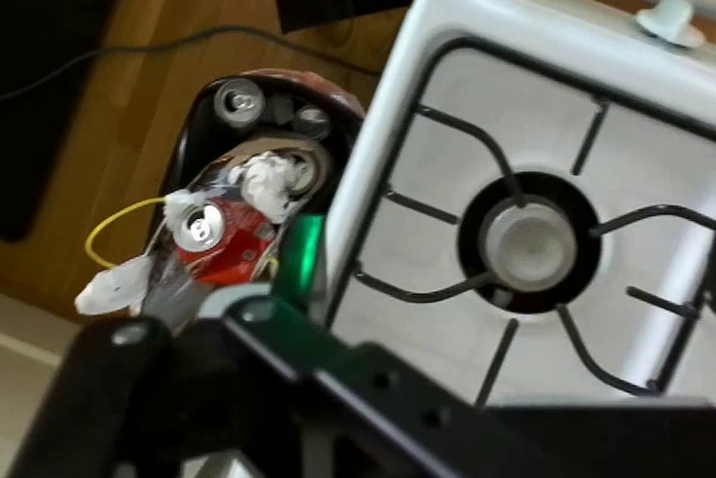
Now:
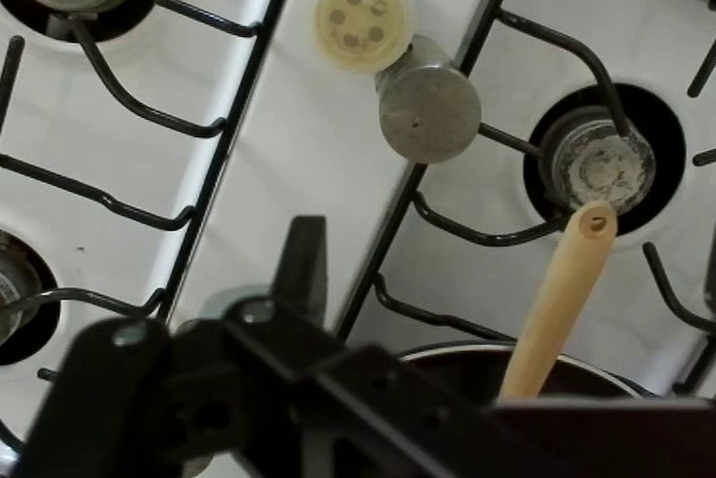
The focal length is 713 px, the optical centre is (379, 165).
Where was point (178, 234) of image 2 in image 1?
hidden
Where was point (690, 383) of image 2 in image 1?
out of view
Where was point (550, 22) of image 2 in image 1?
out of view
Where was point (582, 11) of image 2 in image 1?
out of view
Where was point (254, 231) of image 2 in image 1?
out of view
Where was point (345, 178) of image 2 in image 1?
out of view
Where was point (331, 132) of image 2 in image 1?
out of view
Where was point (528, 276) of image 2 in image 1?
out of view
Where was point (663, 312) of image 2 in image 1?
out of view
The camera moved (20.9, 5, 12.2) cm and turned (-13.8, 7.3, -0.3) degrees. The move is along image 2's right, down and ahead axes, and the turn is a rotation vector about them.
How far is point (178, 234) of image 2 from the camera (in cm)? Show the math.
Match in image 1: hidden, so can't triangulate
Estimated depth ≈ 43.1 cm
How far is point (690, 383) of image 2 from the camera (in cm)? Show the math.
Match in image 1: out of view, so can't triangulate
Estimated depth ≈ 47.8 cm
